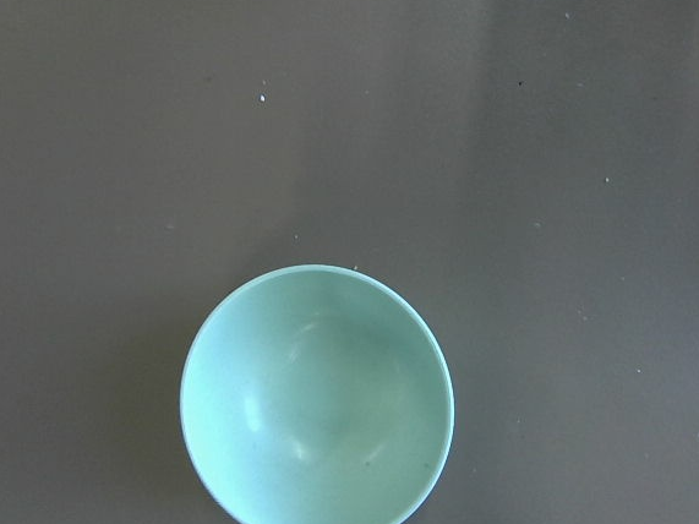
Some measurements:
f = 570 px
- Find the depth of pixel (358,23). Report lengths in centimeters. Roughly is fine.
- The depth is 33 cm.
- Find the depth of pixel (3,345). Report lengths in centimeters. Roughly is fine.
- The depth is 37 cm.
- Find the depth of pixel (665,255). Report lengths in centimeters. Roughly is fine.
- The depth is 30 cm.
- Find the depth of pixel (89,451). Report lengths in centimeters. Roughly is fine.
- The depth is 35 cm.
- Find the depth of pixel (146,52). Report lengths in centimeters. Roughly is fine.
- The depth is 36 cm.
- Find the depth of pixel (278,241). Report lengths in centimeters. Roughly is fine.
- The depth is 34 cm.
